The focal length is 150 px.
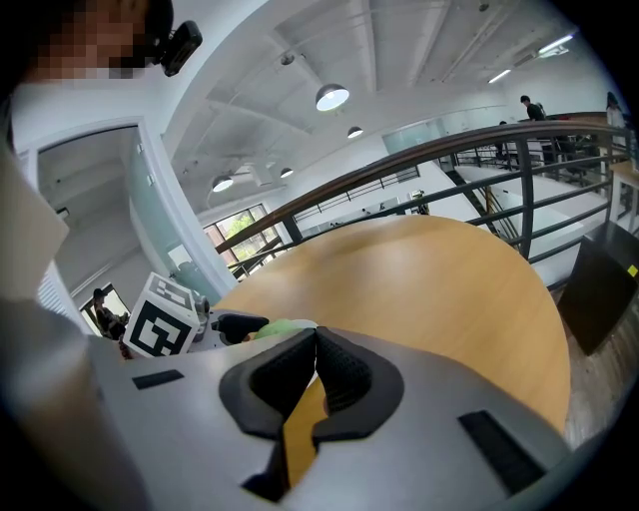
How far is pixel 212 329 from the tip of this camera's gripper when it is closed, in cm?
15.4

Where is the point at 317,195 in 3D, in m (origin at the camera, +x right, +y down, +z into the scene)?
(-0.011, -0.298, 0.753)

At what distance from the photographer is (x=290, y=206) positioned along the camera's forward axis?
841 mm

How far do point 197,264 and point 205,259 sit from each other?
0.261ft

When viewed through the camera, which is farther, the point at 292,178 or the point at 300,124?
the point at 292,178

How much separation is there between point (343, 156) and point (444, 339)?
7.01 metres

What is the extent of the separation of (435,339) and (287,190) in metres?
7.66

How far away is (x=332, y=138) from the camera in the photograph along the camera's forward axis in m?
5.26

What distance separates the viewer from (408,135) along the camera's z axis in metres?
4.55

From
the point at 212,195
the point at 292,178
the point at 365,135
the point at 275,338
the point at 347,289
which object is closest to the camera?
the point at 275,338

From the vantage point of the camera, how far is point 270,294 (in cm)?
47.8

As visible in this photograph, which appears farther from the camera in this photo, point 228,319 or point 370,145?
point 370,145

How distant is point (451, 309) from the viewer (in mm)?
170

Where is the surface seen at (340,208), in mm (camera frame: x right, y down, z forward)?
(943, -1914, 6295)

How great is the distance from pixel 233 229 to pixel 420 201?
5.82 meters

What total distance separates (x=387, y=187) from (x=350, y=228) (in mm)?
6146

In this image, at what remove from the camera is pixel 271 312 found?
37.9 centimetres

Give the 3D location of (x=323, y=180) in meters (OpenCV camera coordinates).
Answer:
(0.220, -3.241, 6.348)

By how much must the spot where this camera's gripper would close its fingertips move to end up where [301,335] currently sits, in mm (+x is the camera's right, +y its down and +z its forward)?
(-5, 4, -12)

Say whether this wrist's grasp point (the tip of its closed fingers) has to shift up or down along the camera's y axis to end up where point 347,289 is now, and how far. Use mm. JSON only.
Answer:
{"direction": "down", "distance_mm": 32}

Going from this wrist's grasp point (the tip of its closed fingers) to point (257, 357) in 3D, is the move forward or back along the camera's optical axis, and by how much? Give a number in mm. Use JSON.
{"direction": "back", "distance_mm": 43}

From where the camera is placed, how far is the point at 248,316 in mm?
239

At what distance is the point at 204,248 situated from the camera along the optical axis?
104.8 cm

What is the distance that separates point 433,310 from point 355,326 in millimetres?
126

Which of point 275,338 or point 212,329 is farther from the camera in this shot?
point 212,329

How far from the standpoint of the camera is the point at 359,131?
159.94 inches

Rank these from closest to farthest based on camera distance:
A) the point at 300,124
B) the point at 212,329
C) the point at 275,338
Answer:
the point at 275,338 → the point at 212,329 → the point at 300,124
